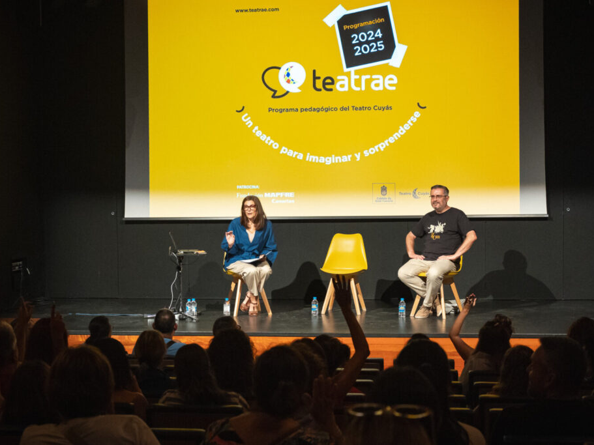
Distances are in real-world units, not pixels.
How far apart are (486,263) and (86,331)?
4020 millimetres

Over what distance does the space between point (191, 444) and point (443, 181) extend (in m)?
5.56

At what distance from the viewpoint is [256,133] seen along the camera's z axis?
23.5 feet

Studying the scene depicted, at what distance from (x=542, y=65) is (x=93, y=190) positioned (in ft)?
16.1

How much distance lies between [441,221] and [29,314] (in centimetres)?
419

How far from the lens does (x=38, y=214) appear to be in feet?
24.4

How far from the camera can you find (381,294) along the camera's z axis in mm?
7174

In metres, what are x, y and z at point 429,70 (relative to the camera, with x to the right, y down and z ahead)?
(1.36, -1.57, 6.97)

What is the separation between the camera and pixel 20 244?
697cm

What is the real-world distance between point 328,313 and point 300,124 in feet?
6.65

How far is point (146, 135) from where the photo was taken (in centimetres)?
722

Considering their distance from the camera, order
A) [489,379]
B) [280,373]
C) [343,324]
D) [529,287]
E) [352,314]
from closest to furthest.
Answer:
[280,373]
[352,314]
[489,379]
[343,324]
[529,287]

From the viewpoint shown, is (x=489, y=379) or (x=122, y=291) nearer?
(x=489, y=379)

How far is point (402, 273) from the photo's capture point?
6.16 m

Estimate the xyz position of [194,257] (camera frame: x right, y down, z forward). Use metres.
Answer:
(-1.10, 0.37, 7.32)

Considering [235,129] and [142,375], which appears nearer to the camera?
[142,375]

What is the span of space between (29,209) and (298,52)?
3.30 meters

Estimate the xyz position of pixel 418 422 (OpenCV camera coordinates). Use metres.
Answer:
(0.19, 0.31, 1.05)

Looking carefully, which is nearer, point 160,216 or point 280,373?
point 280,373

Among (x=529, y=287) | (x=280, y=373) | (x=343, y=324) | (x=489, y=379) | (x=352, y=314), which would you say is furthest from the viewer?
(x=529, y=287)

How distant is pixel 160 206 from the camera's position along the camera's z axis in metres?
7.26

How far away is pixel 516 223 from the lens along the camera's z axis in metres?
7.00

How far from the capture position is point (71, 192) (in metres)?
7.48
